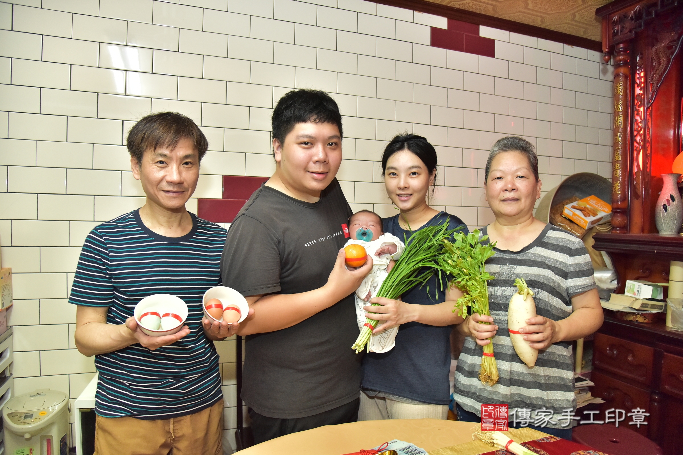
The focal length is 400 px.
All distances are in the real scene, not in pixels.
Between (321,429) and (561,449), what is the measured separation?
0.69m

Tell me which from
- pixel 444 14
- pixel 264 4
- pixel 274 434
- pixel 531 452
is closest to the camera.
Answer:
pixel 531 452

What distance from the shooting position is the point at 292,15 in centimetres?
249

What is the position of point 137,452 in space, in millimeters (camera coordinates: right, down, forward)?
(-725, 801, 1430)

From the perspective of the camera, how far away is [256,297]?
1.29 metres

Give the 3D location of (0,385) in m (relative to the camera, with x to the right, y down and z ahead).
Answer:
(-1.66, 0.77, 1.95)

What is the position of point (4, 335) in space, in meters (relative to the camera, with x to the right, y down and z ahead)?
(-1.66, 0.53, 1.98)

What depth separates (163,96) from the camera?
2273 millimetres

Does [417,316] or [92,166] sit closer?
[417,316]

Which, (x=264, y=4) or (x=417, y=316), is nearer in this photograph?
(x=417, y=316)

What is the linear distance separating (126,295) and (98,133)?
120cm

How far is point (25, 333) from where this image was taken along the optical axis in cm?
209

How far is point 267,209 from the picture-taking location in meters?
1.36

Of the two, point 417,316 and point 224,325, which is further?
point 417,316

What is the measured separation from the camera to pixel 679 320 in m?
2.31

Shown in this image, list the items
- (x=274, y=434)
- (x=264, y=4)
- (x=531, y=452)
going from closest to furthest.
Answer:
(x=531, y=452) → (x=274, y=434) → (x=264, y=4)

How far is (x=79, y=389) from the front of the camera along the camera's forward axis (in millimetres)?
2172

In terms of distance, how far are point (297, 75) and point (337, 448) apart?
6.94ft

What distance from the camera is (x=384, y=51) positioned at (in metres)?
2.73

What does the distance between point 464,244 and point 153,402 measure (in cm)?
123

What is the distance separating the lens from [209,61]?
2344 millimetres

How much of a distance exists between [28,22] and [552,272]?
2.73 metres

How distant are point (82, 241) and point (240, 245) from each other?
1410 millimetres
